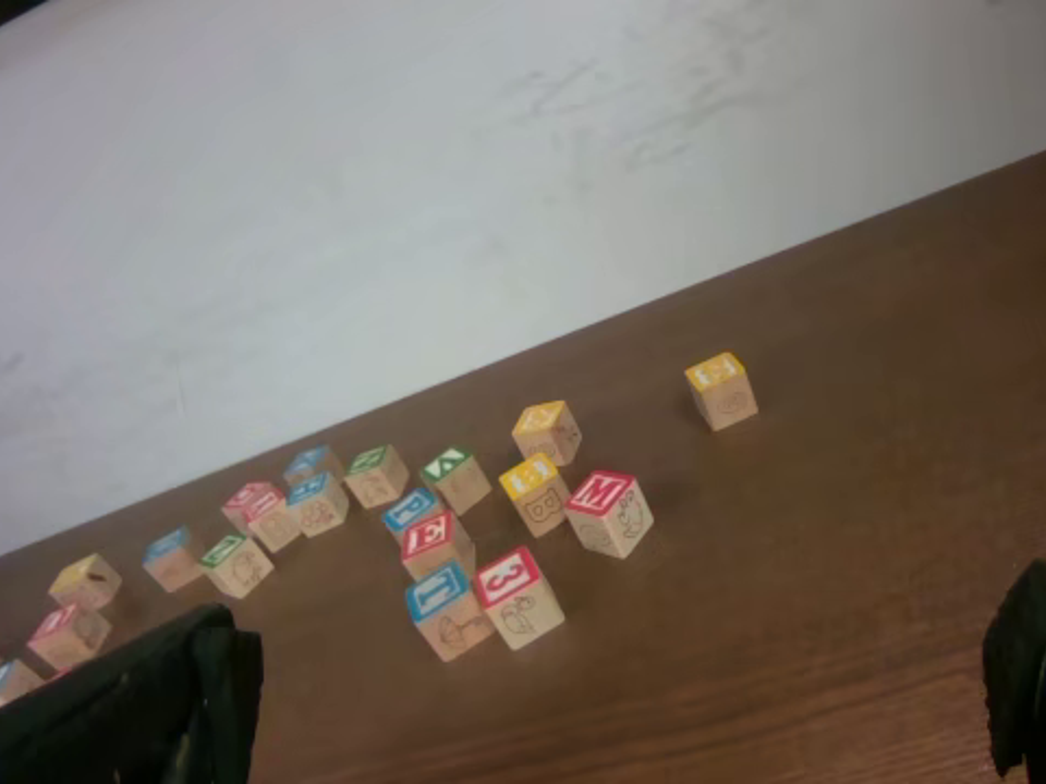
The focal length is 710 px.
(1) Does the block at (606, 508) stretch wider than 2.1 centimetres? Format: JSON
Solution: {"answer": true}
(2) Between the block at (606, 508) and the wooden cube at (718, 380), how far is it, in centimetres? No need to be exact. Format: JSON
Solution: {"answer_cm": 11}
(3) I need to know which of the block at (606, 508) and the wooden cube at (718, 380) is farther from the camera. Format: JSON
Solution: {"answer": "wooden cube"}
